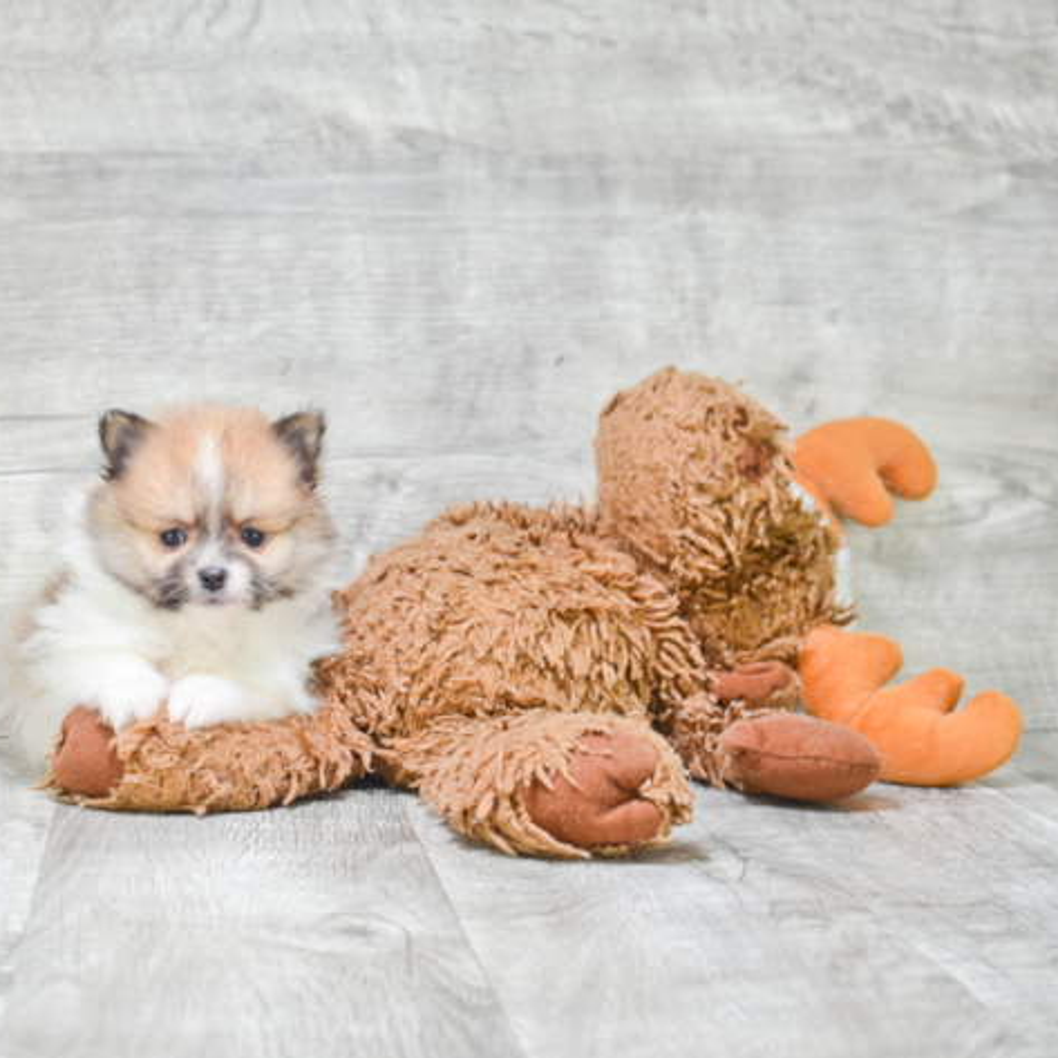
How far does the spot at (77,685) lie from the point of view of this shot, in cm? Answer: 92.5 centimeters
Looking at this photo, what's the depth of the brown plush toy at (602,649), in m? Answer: 0.937 meters
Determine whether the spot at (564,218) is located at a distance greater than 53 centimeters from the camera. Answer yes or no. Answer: Yes
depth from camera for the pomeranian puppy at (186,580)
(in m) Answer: 0.900 meters
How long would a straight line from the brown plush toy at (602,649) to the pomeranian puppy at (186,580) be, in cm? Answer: 19.7 centimeters
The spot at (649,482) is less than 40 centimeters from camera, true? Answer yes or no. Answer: No
